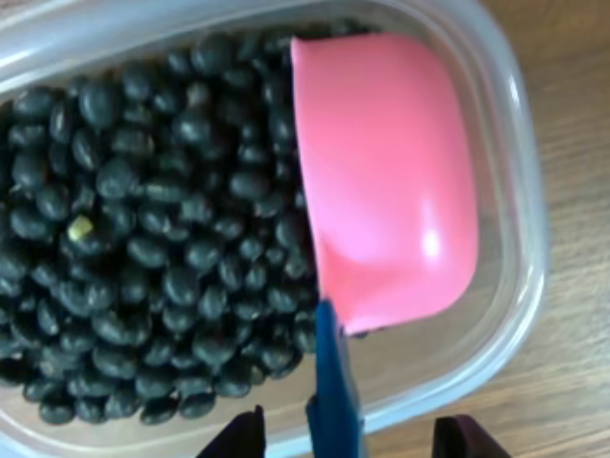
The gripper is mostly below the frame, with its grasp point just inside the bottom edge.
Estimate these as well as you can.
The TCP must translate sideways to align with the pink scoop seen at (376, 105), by 0.4 cm to the right.
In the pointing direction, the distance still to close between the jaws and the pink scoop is 5.4 cm.
